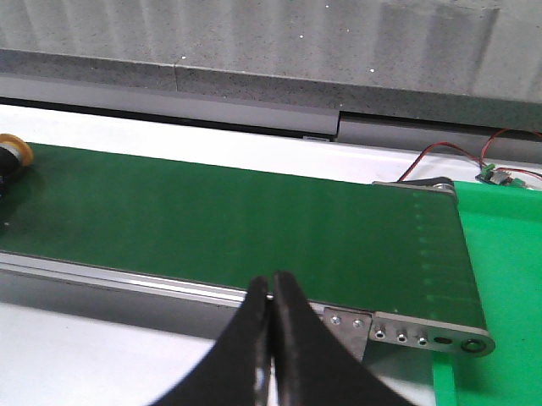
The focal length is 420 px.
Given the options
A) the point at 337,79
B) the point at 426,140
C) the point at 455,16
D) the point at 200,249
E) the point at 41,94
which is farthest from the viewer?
the point at 455,16

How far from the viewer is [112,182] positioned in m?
0.402

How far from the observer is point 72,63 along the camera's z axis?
58.5 cm

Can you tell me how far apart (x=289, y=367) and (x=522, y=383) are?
33.5 cm

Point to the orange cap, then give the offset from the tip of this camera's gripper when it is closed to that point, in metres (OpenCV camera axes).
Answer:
(26, 153), offset (-0.240, -0.071, 0.296)

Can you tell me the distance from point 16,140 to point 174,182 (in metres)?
0.157

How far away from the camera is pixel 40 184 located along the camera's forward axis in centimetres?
39.8

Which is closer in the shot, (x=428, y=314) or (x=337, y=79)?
(x=428, y=314)

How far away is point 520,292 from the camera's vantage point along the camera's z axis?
391 millimetres

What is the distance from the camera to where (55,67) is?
59.4 centimetres

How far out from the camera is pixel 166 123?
0.632m

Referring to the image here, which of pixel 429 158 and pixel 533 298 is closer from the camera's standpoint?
pixel 533 298

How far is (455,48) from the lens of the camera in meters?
0.640

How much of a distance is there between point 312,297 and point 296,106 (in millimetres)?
321

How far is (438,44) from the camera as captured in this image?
653mm

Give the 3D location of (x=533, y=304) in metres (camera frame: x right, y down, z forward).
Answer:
(0.240, 0.101, 0.381)

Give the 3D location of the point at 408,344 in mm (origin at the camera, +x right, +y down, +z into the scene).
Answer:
(98, 106, 295)

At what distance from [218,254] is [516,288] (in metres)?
0.282
